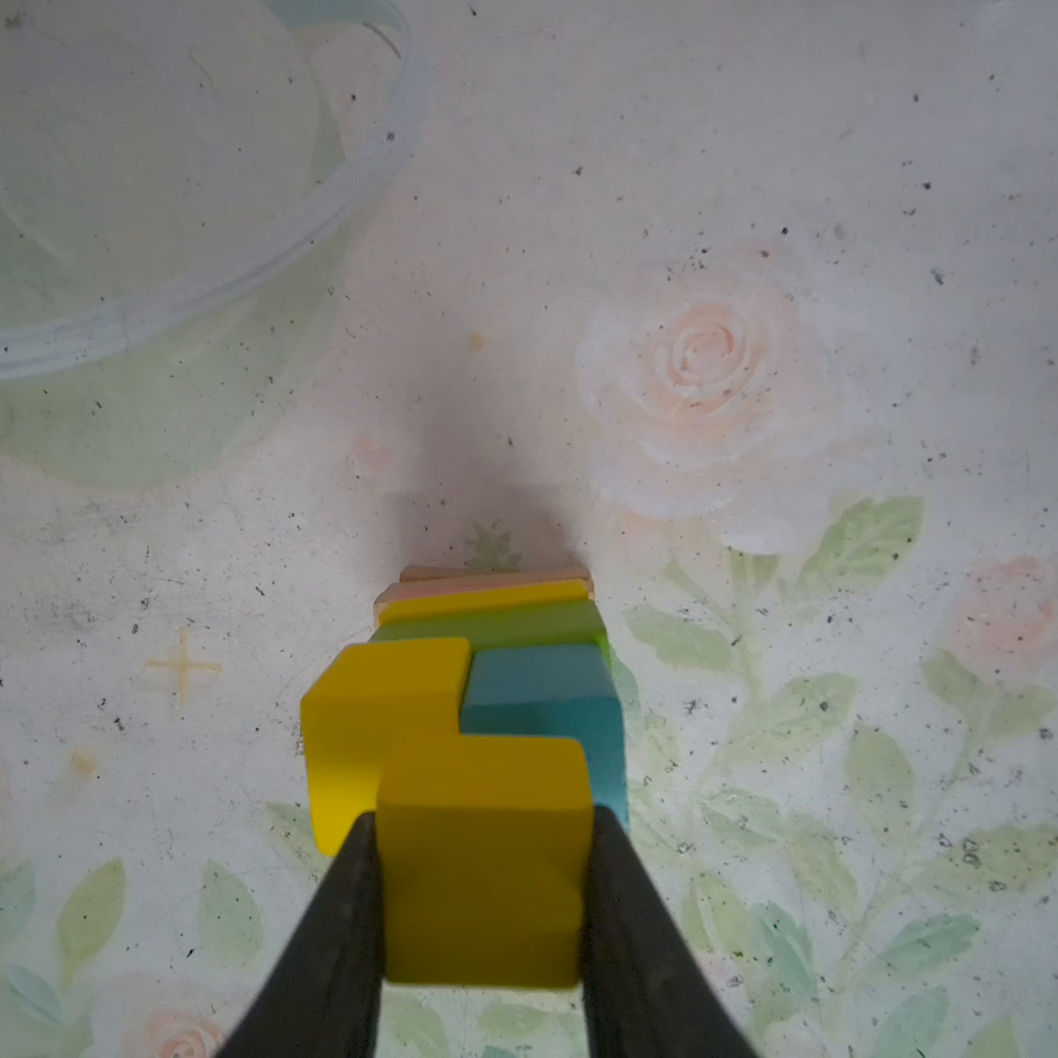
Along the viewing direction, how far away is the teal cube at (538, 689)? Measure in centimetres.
11.3
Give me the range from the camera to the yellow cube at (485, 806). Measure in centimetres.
8.0
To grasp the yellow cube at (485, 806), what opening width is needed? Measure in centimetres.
2.8
